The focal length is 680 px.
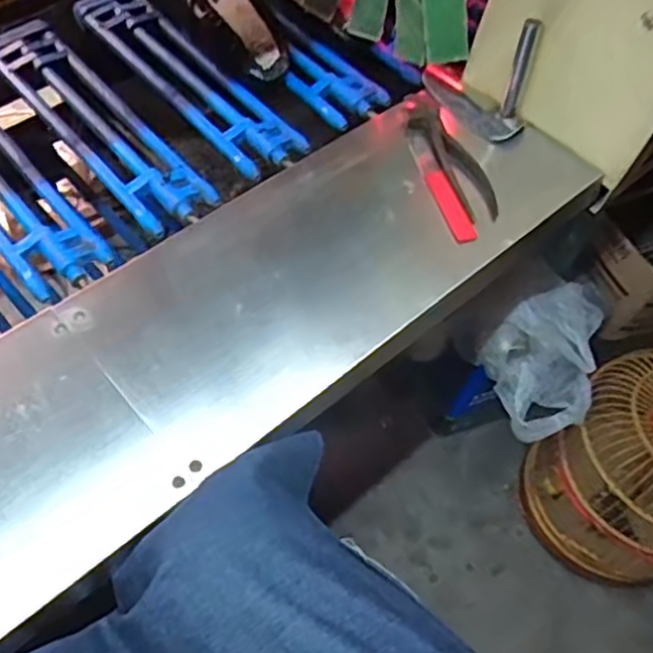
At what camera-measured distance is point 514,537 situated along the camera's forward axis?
4.497 feet

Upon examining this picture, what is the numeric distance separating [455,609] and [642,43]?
1024 mm

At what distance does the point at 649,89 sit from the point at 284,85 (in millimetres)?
425

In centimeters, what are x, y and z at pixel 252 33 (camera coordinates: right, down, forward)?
(-9.6, -37.2, 87.8)

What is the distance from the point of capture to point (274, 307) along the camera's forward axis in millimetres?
657

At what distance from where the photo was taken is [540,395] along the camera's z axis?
109.1 centimetres

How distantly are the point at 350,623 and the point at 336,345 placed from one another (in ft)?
0.883

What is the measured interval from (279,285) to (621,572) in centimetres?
95.0

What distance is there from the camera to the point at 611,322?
1.361 metres

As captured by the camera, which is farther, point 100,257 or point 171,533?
point 100,257

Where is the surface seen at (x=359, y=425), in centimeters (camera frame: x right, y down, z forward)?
(6.5, 20.3, 137.5)

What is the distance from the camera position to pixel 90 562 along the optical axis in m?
0.525

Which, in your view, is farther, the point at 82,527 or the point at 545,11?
the point at 545,11

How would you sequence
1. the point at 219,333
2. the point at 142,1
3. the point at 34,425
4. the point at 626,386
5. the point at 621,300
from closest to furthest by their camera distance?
1. the point at 34,425
2. the point at 219,333
3. the point at 142,1
4. the point at 626,386
5. the point at 621,300

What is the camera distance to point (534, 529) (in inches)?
53.60

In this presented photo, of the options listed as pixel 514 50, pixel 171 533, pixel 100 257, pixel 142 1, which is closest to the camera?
pixel 171 533

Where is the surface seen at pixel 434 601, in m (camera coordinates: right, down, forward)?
(0.210, 0.536, 1.313)

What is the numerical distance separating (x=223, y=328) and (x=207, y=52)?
0.461 metres

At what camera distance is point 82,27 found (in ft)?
3.115

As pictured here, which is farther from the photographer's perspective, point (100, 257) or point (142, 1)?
point (142, 1)

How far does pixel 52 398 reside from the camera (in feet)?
1.895

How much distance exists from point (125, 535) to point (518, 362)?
73.9 centimetres

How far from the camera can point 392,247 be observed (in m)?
0.723
